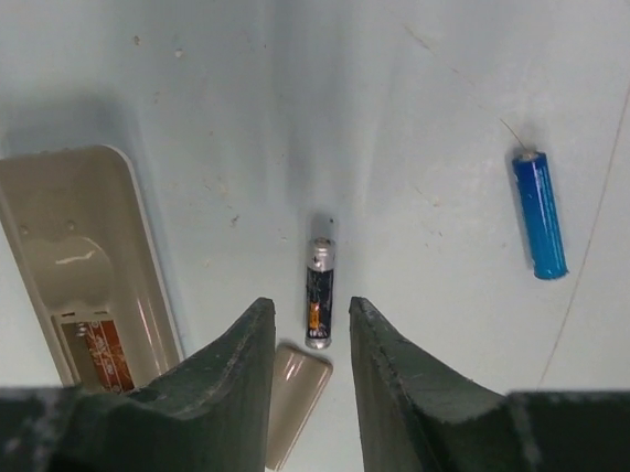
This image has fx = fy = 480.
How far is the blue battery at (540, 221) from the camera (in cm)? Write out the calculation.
Real span ≈ 4.4 cm
Edges: (527, 152), (552, 280)
Apparent span = √((552 − 527)² + (280 − 152)²) = 130 px
Distance = focal length × real span ÷ apparent span = 480 × 4.4 ÷ 130 = 16.2 cm
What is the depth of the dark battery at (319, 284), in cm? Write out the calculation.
Real span ≈ 4.3 cm
Edges: (316, 349), (322, 237)
Apparent span = √((322 − 316)² + (349 − 237)²) = 112 px
Distance = focal length × real span ÷ apparent span = 480 × 4.3 ÷ 112 = 18.4 cm
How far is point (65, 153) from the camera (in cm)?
15.5
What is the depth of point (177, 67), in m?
0.155
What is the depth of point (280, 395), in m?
0.196
